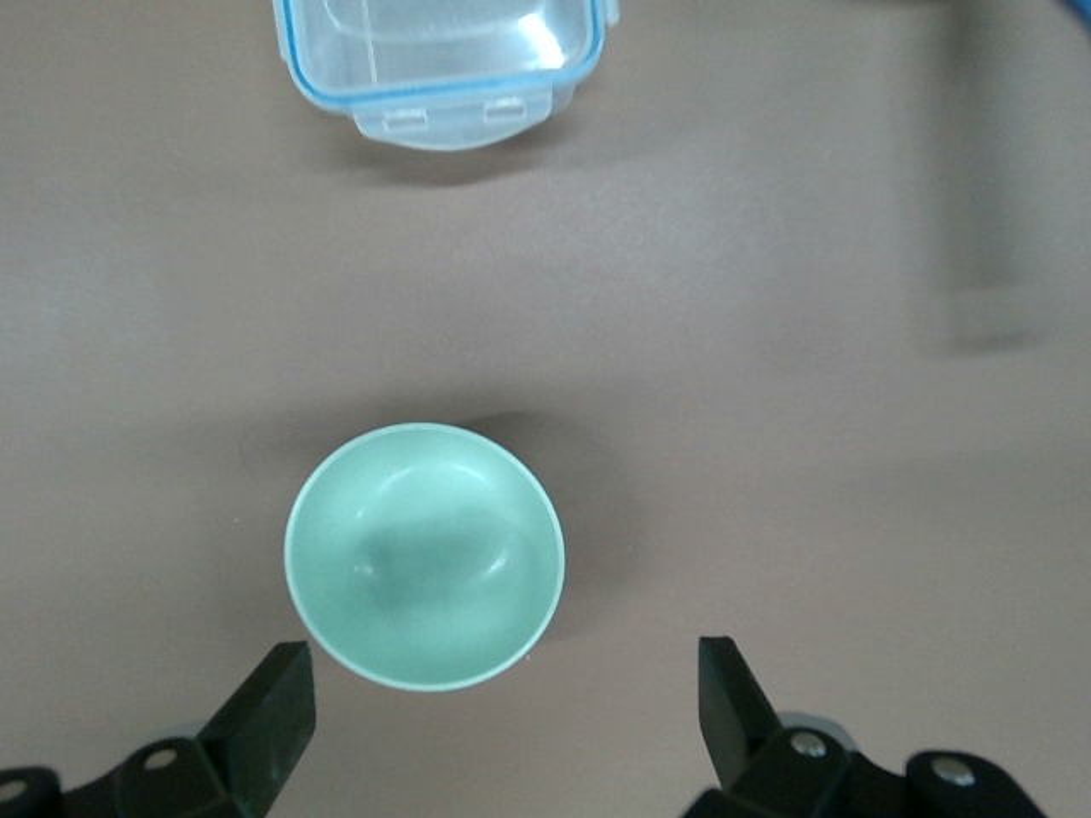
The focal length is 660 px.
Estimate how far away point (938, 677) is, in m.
0.38
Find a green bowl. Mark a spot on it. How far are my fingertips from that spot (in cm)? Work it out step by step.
Where the fingertips would meet: at (506, 651), depth ≈ 16.4 cm
Green bowl: at (427, 544), depth ≈ 36.1 cm
Ahead = object depth - fingertip depth = 36.1 - 16.4 = 19.7 cm
Right of the fingertips ≈ -5.6 cm
Down from the fingertips ≈ 1.3 cm
Straight-line distance = √(ahead² + right² + down²) = √(19.7² + (-5.6)² + 1.3²) = 20.5 cm
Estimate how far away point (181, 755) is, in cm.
10.5
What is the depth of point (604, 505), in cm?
36.2
